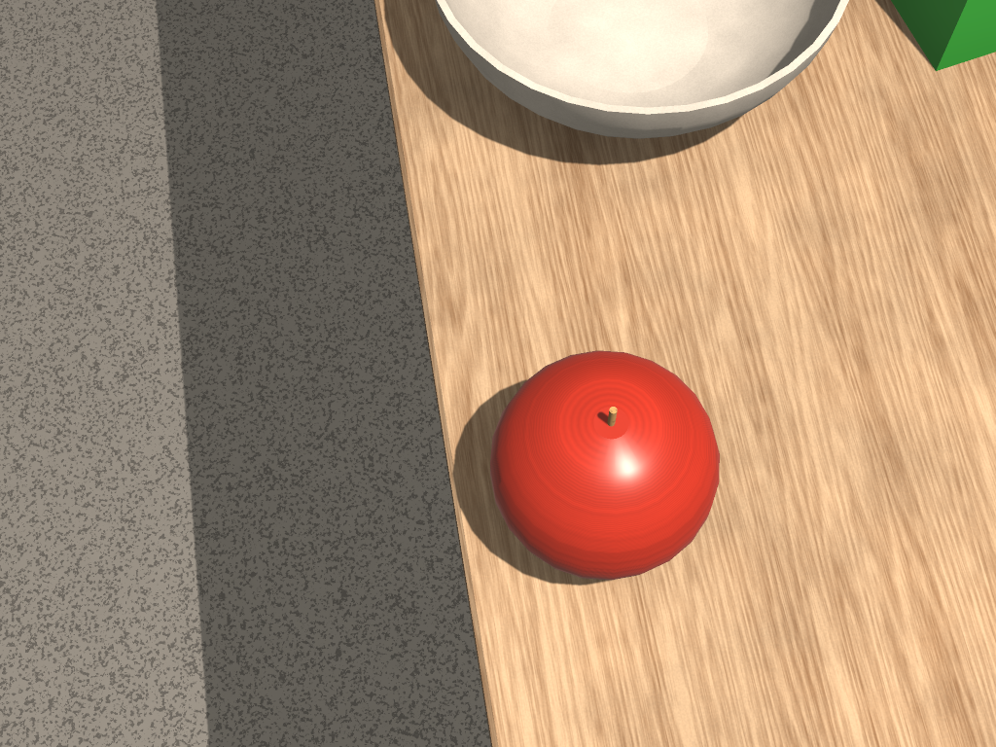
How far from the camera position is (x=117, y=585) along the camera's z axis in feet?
4.783

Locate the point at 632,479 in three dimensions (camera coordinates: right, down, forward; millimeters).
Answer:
(43, 34, 444)

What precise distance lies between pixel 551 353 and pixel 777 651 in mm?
141

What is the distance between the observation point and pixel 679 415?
1.495 ft

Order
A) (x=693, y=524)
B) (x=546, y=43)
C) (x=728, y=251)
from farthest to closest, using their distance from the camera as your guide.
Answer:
(x=546, y=43)
(x=728, y=251)
(x=693, y=524)

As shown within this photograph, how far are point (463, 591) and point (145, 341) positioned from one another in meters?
0.471

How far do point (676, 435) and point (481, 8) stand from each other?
23.4 cm

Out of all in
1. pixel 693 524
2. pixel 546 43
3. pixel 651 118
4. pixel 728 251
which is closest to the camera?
pixel 693 524

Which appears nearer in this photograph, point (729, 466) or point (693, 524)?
point (693, 524)

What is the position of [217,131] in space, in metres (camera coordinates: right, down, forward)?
(-0.346, -0.298, 1.705)

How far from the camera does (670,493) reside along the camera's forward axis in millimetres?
448

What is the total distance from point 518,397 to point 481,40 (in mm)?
184

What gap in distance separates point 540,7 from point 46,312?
113.1cm

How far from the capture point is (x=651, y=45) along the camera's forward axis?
60.0 centimetres

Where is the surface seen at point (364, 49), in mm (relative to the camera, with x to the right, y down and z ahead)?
(-170, -412, 1758)

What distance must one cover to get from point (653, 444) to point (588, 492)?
0.085 feet

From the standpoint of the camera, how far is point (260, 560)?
4.817 feet

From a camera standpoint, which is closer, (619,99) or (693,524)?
(693,524)

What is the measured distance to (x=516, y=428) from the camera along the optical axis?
0.461 metres

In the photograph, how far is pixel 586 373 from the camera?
461mm

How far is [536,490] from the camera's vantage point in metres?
0.451

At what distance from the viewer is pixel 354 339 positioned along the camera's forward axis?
5.185 feet
